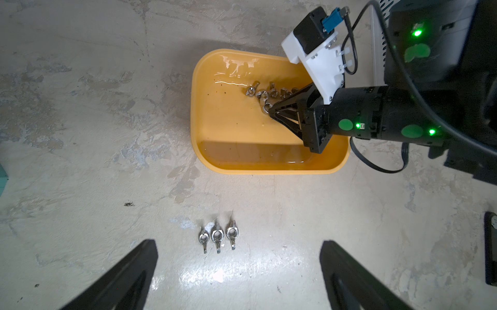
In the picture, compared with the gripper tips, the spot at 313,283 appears lower.
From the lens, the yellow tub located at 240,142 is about 293 millimetres away.
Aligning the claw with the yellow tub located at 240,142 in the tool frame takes 1 millimetre left and 33 millimetres down.
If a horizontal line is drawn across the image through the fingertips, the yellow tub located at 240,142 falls above it.
